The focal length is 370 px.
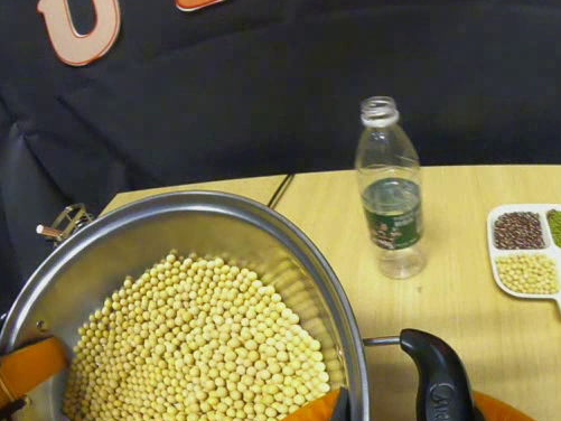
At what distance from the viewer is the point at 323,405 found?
0.116m

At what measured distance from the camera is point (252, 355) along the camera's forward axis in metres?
0.195

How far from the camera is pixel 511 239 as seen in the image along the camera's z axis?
373mm

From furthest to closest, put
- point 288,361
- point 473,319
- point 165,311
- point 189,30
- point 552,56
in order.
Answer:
point 189,30 > point 552,56 > point 473,319 > point 165,311 > point 288,361

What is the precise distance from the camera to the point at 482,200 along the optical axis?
1.517 feet

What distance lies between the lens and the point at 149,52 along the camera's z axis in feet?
2.057

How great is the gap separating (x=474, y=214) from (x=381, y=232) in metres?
0.186

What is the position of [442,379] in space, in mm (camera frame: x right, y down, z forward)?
(54, 66, 106)

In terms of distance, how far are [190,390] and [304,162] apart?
1.969ft

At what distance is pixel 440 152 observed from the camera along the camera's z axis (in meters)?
0.615

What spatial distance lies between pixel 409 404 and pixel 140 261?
26.6 centimetres

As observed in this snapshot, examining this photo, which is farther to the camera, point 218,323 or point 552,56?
point 552,56

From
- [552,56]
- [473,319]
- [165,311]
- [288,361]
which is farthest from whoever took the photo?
[552,56]

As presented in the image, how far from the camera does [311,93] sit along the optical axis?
0.620 metres

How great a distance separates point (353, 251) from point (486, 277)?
0.174m

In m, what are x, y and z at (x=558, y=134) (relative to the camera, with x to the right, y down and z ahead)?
(0.457, -0.172, 0.494)

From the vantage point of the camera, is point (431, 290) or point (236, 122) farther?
point (236, 122)

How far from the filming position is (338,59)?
21.99 inches

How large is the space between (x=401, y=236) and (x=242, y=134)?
0.477 m

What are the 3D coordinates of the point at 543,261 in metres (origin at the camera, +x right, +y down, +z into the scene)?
(0.286, 0.056, 0.327)

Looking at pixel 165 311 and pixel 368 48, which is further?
pixel 368 48

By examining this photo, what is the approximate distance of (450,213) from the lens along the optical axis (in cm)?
46.2

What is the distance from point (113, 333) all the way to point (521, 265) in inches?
15.66
